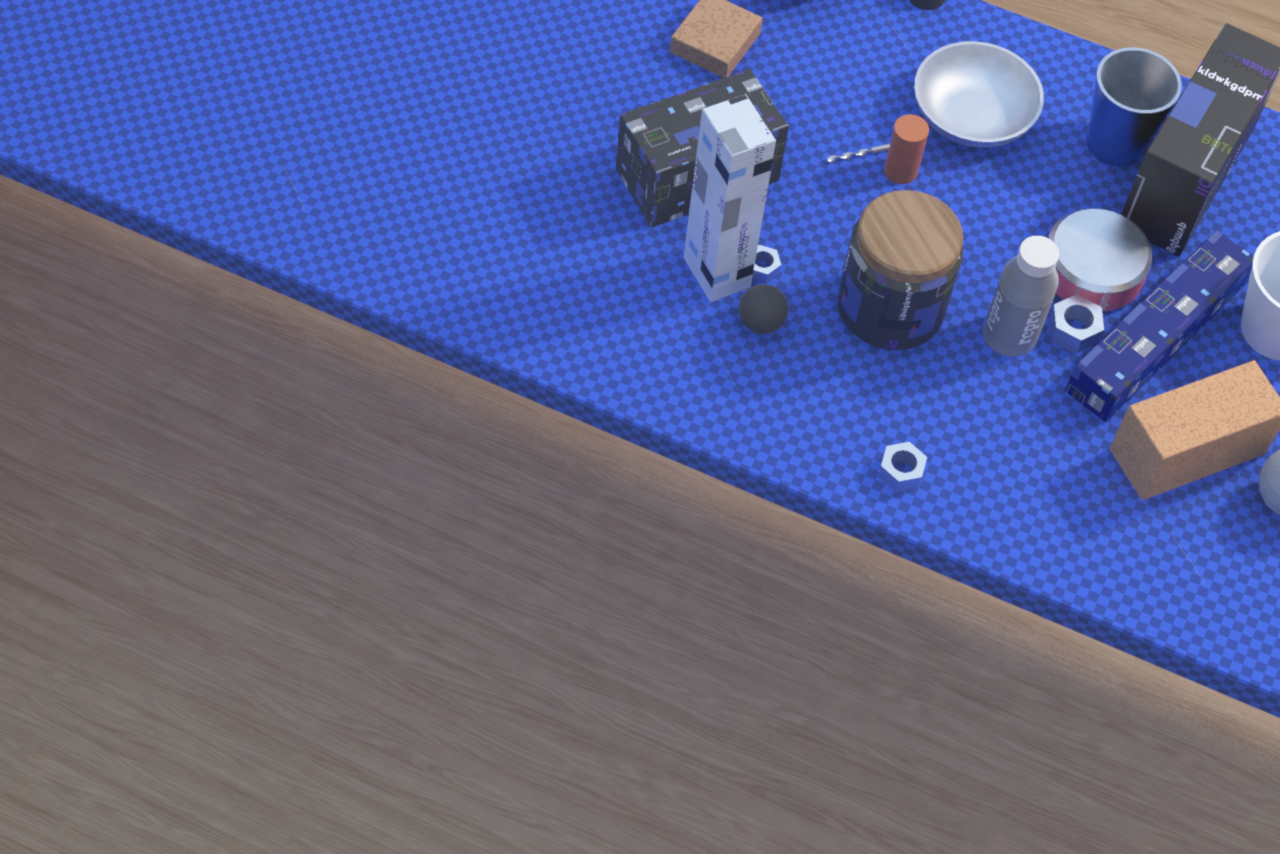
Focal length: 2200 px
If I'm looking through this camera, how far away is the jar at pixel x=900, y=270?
The jar at pixel x=900, y=270 sits about 167 cm away.
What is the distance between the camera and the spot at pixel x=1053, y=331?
Roughly 177 cm from the viewpoint.
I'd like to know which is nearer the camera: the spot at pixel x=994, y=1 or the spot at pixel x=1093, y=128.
It's the spot at pixel x=1093, y=128.
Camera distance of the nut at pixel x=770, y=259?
The camera is 179 cm from the nut at pixel x=770, y=259.
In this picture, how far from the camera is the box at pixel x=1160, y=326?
The depth is 174 cm.
